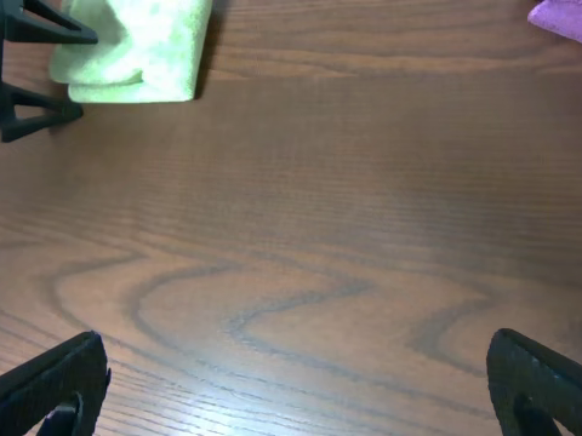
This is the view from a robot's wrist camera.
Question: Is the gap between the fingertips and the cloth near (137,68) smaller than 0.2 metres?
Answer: no

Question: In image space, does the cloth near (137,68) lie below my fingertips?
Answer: no

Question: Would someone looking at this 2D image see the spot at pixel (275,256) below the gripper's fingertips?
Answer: no

